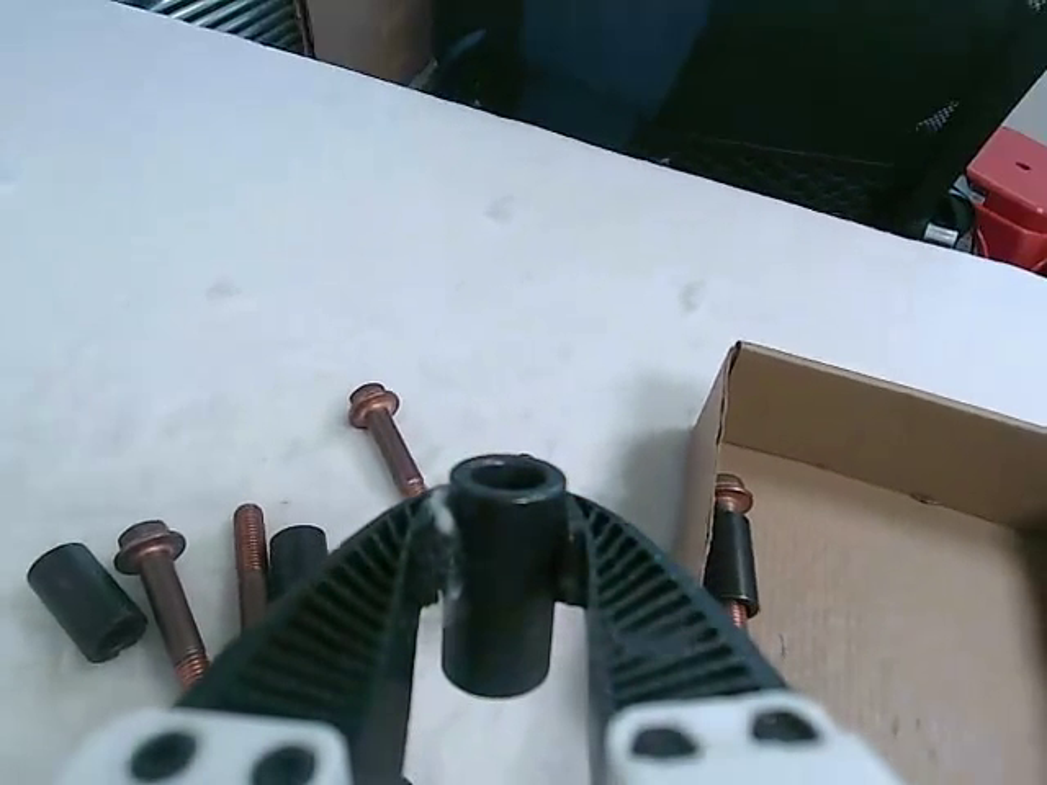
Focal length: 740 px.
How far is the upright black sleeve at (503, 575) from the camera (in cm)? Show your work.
Real size: about 1.9 cm
Opposite edges: (449, 575), (565, 577)
Apparent size = sqrt((565 - 449)^2 + (577 - 575)^2) = 116 px
Depth = focal length * real size / apparent size = 740 * 1.9 / 116 = 12.1 cm
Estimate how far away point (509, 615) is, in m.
0.12
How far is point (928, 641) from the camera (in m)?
0.26
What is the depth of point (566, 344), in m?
0.34
